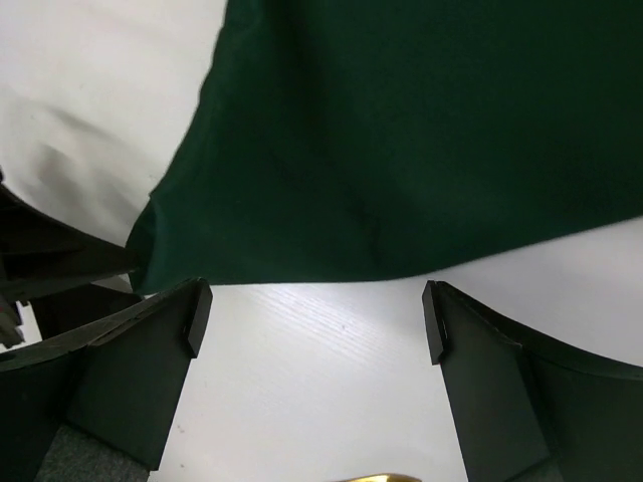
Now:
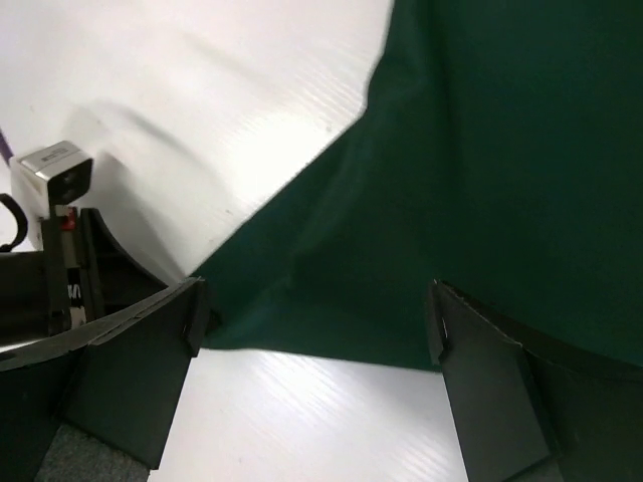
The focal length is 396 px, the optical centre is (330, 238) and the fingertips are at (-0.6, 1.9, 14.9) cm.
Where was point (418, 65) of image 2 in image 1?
[255, 6]
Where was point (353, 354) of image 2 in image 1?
[276, 276]
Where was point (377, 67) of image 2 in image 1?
[221, 31]
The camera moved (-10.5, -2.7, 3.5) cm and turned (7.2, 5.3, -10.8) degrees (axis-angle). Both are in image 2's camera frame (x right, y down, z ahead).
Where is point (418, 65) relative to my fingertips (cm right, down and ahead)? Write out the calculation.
In image 1: (255, 6)
Lens distortion: small
Without the rotation = (255, 6) rotated by (-7.2, -5.3, 10.8) degrees = (261, 53)
Disparity in x = 261 − 418 = -157 px
Pixels from centre = 261 − 330 = -69 px
Depth = (focal length × move right − pixels from centre × move ahead) ÷ disparity = (396 × (-10.5) − (-69) × 3.5) ÷ (-157) = (-4158 − (-241.5)) ÷ (-157) = -3916.5 ÷ (-157) = 24.9 cm
Right of the camera = (x − centre x) × depth ÷ focal length = (418 − 330) × 24.9 ÷ 396 = 5.5 cm
Down from the camera = (y − centre y) × depth ÷ focal length = (65 − 238) × 24.9 ÷ 396 = -10.9 cm
From the fingertips = (right, down, depth) − fingertips = (5.5, -10.9, 24.9) − (-0.6, 1.9, 14.9) = (6.1, -12.8, 10.0) cm
Between the fingers? no
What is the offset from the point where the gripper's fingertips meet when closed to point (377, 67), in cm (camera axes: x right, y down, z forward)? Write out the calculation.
In image 1: (221, 31)
Lens distortion: small
Without the rotation = (221, 31) rotated by (-7.2, -5.3, 10.8) degrees = (224, 67)
Disparity in x = 224 − 377 = -153 px
Pixels from centre = 224 − 330 = -106 px
Depth = (focal length × move right − pixels from centre × move ahead) ÷ disparity = (396 × (-10.5) − (-106) × 3.5) ÷ (-153) = (-4158 − (-371)) ÷ (-153) = -3787 ÷ (-153) = 24.8 cm
Right of the camera = (x − centre x) × depth ÷ focal length = (377 − 330) × 24.8 ÷ 396 = 2.9 cm
Down from the camera = (y − centre y) × depth ÷ focal length = (67 − 238) × 24.8 ÷ 396 = -10.7 cm
From the fingertips = (right, down, depth) − fingertips = (2.9, -10.7, 24.8) − (-0.6, 1.9, 14.9) = (3.5, -12.6, 9.9) cm
Between the fingers? no
